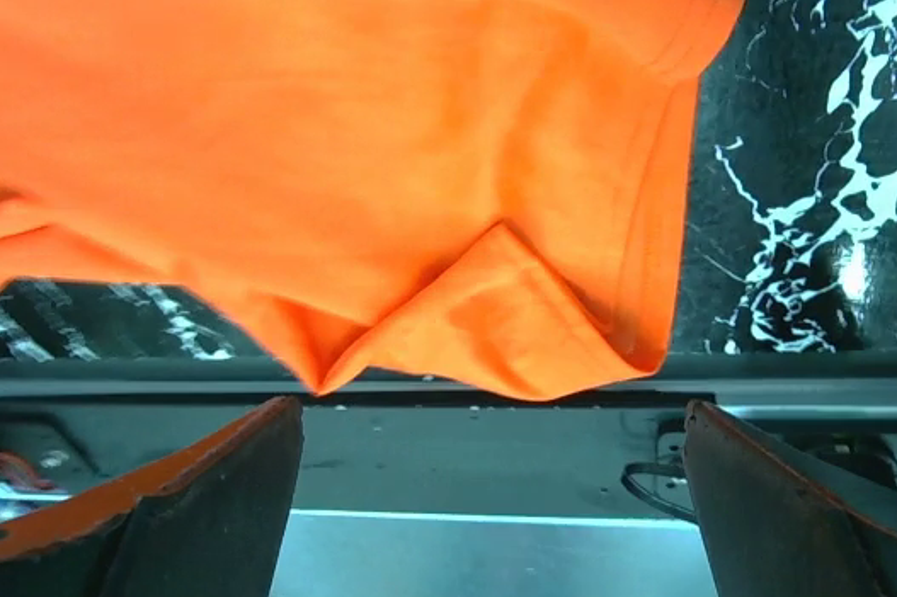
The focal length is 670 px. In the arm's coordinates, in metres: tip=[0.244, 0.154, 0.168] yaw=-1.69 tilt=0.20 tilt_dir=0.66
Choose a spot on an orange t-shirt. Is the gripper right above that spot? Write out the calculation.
Orange t-shirt: at (373, 138)
Going straight down, the gripper lands at: (545, 127)
Error right in the image ≈ -0.067 m
Error up in the image ≈ -0.004 m
Image right, in the arm's axes = (cos(yaw), sin(yaw)) = (cos(-1.69), sin(-1.69)) = (-0.119, -0.993)
Image up, in the arm's axes = (-sin(yaw), cos(yaw)) = (0.993, -0.119)
Move = error right × image right + error up × image up = -0.067 × (-0.119, -0.993) + (-0.004) × (0.993, -0.119) = (0.004, 0.067) m
New position = tip + move = (0.244, 0.154) + (0.004, 0.067) = (0.248, 0.221) m
Length of the move = √(0.004² + 0.067²) = 0.067 m
Lined up (within 0.02 m)? 0.067 ≥ 0.02, so no
